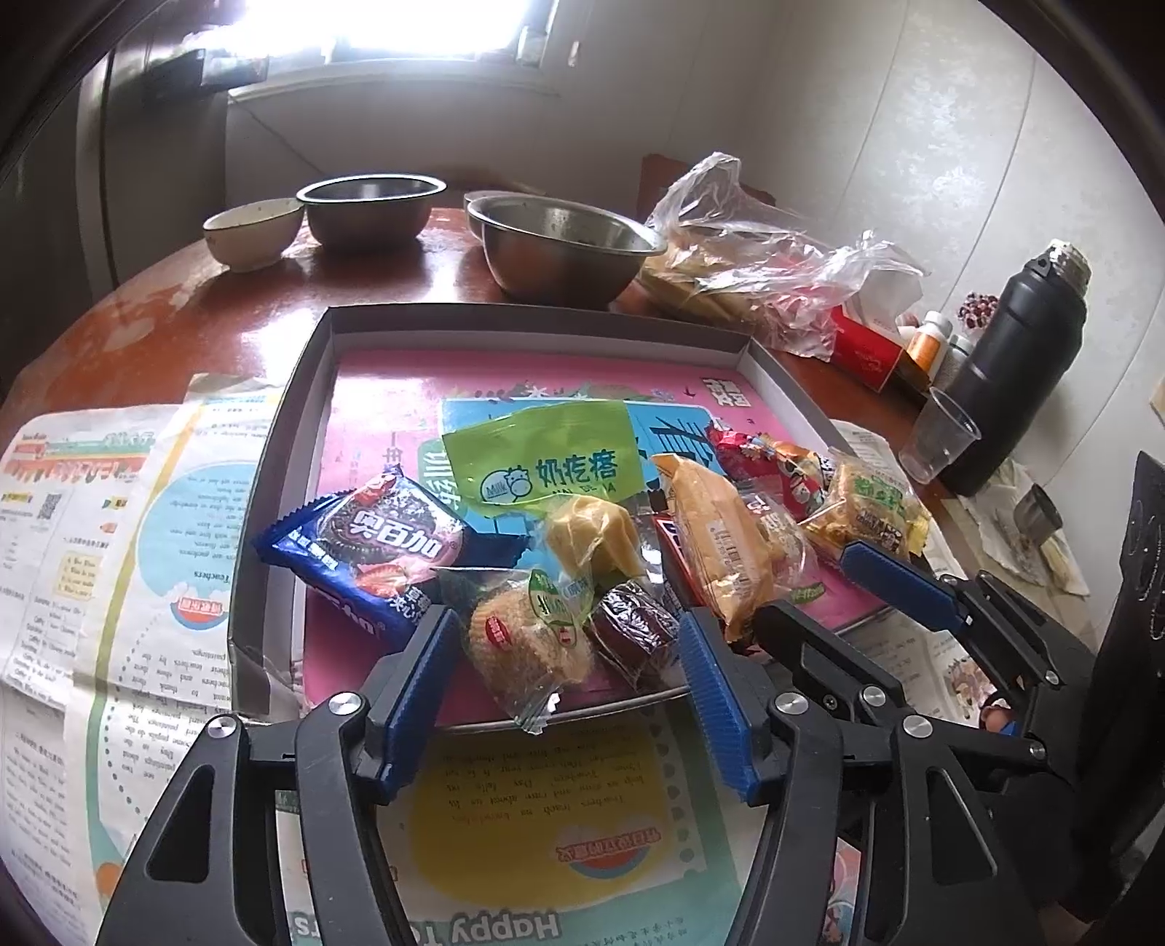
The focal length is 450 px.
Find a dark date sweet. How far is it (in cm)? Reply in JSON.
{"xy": [634, 634], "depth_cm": 13.3}
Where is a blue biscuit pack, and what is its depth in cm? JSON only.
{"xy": [379, 546], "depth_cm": 13.3}
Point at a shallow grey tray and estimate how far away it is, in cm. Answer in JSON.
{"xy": [292, 408], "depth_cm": 16.7}
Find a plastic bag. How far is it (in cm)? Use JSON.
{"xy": [765, 270], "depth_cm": 31.7}
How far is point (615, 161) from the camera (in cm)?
103.7
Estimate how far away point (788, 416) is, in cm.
28.6
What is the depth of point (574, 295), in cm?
33.5
